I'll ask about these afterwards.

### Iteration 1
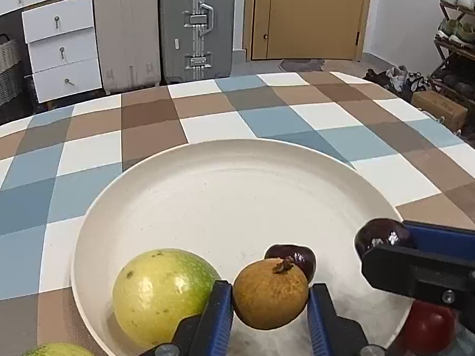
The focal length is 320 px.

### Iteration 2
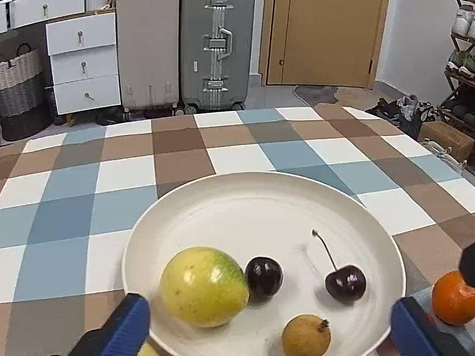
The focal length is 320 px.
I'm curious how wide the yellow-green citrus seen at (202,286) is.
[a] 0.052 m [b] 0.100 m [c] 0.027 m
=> [a]
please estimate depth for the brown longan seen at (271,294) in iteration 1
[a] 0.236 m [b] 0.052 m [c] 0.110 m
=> [c]
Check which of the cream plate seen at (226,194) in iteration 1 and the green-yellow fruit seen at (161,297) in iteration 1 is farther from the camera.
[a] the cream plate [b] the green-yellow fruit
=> [a]
